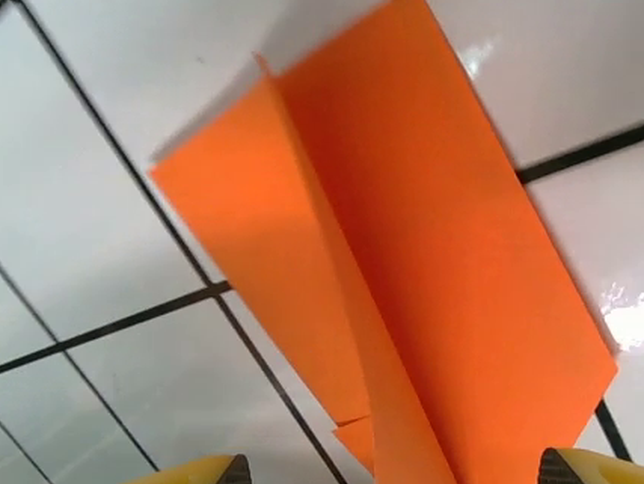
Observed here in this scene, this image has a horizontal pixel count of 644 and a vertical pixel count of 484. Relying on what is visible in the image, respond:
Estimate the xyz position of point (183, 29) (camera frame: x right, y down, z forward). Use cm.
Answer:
(-3.4, -5.2, 15.2)

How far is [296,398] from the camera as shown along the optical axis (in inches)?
7.88

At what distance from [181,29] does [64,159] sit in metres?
0.07

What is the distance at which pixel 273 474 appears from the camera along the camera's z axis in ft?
0.75

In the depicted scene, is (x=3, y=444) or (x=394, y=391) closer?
(x=394, y=391)

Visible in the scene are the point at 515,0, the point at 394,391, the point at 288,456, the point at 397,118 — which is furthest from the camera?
the point at 288,456

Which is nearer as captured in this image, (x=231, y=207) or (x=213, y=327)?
(x=231, y=207)

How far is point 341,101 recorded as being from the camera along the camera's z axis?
14.0 centimetres

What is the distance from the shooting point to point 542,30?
0.368 ft

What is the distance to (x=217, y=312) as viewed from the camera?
0.647 feet

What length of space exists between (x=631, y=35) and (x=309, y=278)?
10.2cm

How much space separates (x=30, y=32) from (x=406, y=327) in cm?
13.4

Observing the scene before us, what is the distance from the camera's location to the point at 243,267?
0.596 ft

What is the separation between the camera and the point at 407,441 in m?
0.16

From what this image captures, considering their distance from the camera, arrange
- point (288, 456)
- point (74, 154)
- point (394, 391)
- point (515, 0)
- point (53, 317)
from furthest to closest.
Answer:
point (53, 317) → point (288, 456) → point (74, 154) → point (394, 391) → point (515, 0)

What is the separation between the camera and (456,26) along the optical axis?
0.392ft

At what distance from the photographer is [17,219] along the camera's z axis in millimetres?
224

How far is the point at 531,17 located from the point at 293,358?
12.3 cm

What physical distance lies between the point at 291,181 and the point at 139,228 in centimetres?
6.3

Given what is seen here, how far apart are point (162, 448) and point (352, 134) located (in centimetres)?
17.9

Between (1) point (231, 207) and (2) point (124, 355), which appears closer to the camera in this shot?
(1) point (231, 207)

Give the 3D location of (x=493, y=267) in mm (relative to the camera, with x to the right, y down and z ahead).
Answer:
(41, 6, 140)

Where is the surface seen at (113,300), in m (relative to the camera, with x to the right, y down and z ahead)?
(-0.074, 0.021, 0.221)
